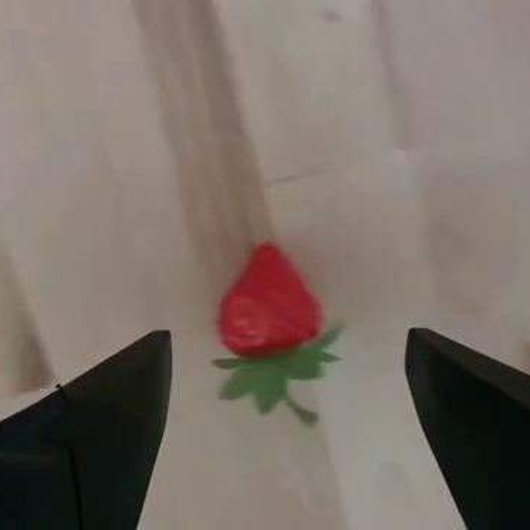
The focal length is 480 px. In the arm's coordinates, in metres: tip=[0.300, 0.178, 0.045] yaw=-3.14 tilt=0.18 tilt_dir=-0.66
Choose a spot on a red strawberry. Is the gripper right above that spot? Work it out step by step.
Red strawberry: at (271, 309)
Spot straight below the gripper: (293, 310)
Error right in the image ≈ -0.006 m
Error up in the image ≈ 0.000 m
Image right, in the arm's axes = (cos(yaw), sin(yaw)) = (cos(-3.14), sin(-3.14)) = (-1.000, -0.002)
Image up, in the arm's axes = (-sin(yaw), cos(yaw)) = (0.002, -1.000)
Move = error right · image right + error up · image up = -0.006 · (-1.000, -0.002) + 0.000 · (0.002, -1.000) = (0.006, 0.000) m
Target = tip + move = (0.300, 0.178) + (0.006, 0.000) = (0.306, 0.178) m
Distance to move = √(0.006² + 0.000²) = 0.006 m
Lined up (within 0.02 m)? 0.006 < 0.02, so yes
